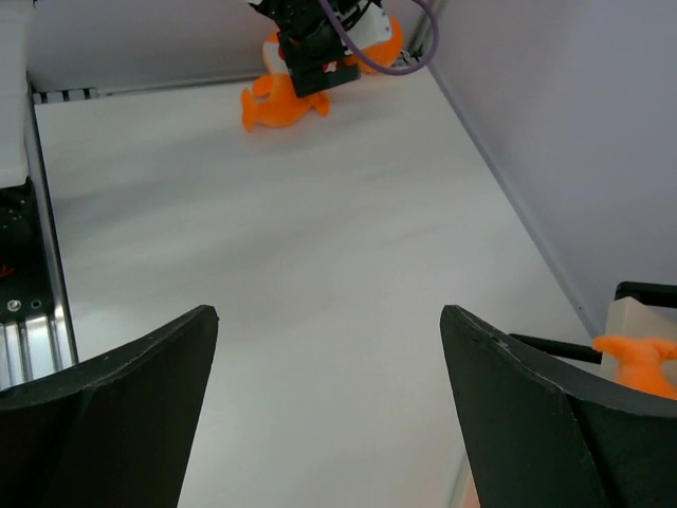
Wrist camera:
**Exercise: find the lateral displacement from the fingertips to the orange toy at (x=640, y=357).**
0.239 meters to the right

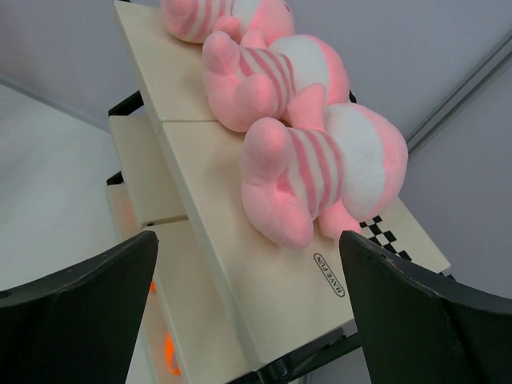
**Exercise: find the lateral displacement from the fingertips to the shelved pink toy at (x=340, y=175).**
0.072 meters to the right

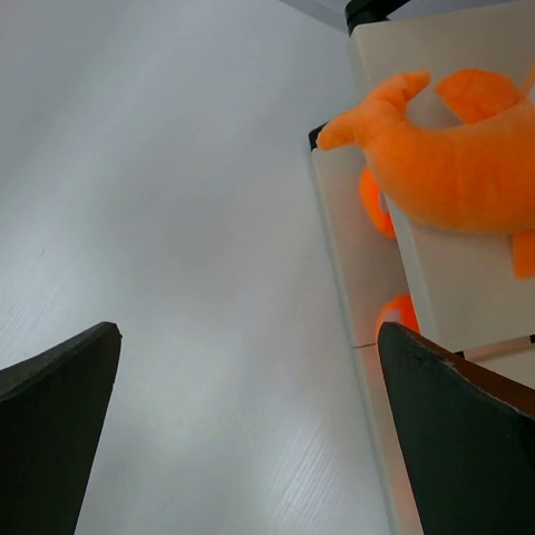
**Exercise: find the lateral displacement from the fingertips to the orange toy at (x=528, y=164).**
0.142 meters to the right

